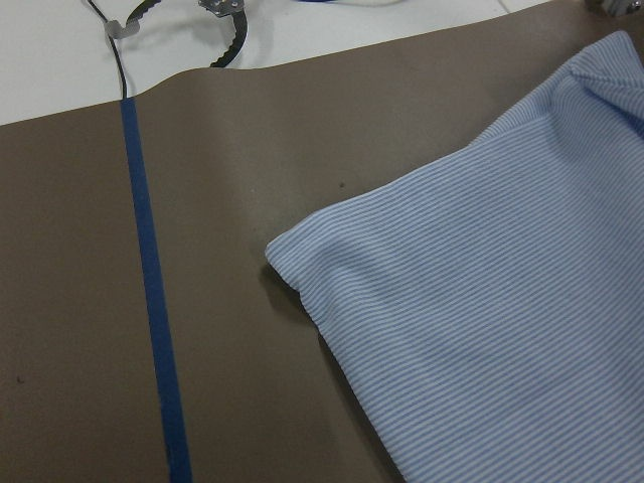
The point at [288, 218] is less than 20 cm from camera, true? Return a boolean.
False
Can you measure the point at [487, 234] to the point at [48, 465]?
roughly 25.0 cm
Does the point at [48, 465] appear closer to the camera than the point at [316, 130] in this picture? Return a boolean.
True
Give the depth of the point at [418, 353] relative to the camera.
23.5 cm.
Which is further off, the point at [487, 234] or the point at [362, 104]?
The point at [362, 104] is the more distant one.
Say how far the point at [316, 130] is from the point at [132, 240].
Somewhere around 13.5 cm.
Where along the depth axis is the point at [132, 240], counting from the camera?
Its depth is about 27.0 cm.
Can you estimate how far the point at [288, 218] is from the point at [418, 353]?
Approximately 10.6 cm.
